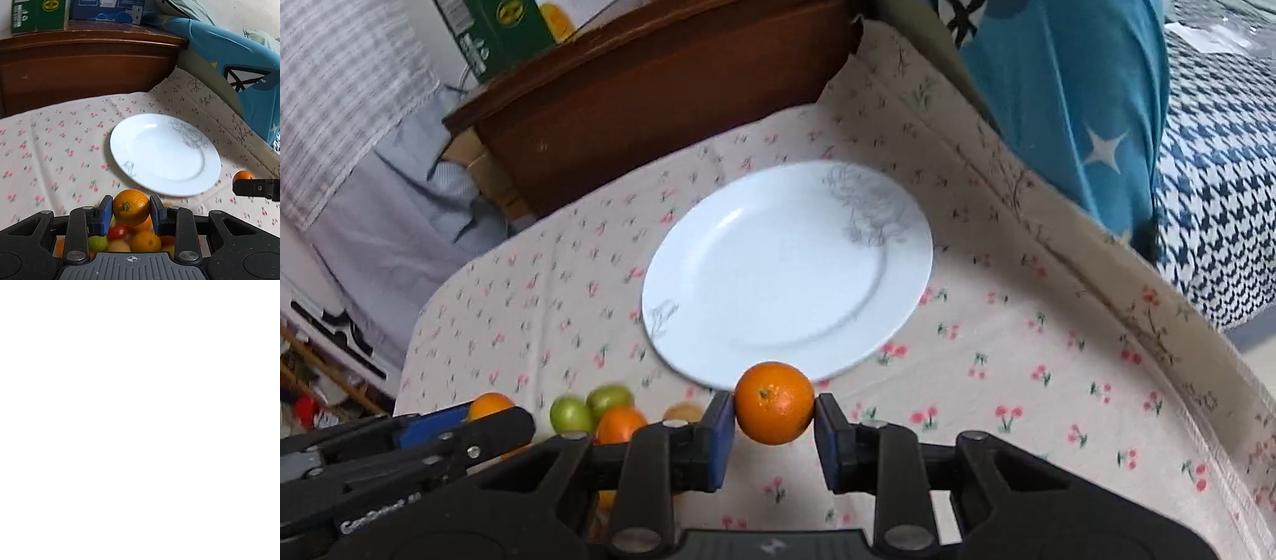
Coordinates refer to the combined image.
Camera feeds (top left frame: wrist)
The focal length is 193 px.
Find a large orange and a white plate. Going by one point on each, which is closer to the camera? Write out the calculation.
Large orange: at (130, 207), depth ≈ 13.5 cm
White plate: at (164, 153), depth ≈ 33.9 cm
Compare the depths: 13.5 < 33.9
Answer: large orange
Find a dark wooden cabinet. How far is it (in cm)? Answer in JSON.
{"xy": [80, 65], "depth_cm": 39.1}
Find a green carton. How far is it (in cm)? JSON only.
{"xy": [39, 3], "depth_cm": 24.9}
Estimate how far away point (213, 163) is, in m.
0.330
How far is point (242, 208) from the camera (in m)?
0.275
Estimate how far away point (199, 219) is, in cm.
9.5
